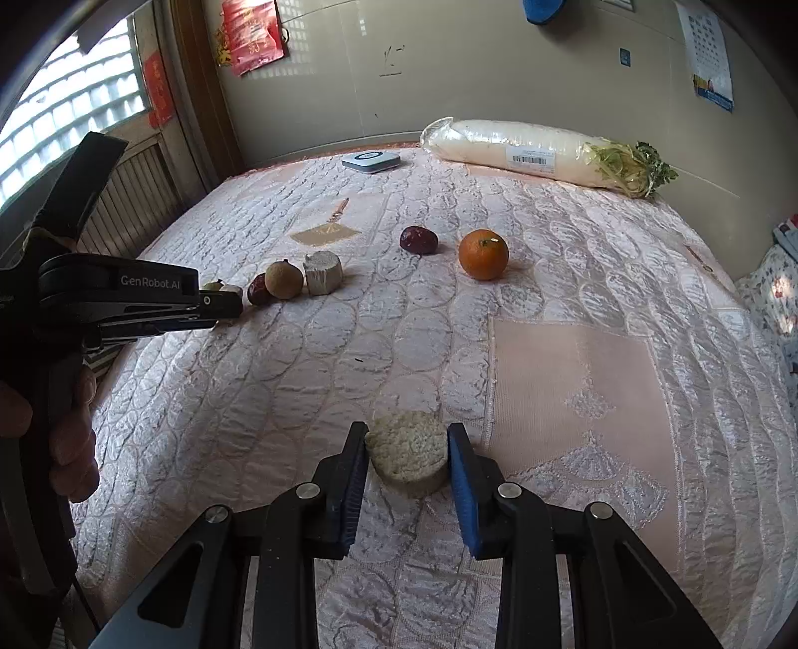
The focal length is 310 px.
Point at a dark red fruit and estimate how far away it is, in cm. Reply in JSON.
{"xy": [417, 239], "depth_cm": 21.2}
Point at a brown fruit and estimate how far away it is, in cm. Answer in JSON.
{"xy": [483, 253], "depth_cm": 17.4}
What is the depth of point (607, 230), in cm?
22.0
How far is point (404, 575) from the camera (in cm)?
9.4
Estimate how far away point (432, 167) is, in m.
0.359
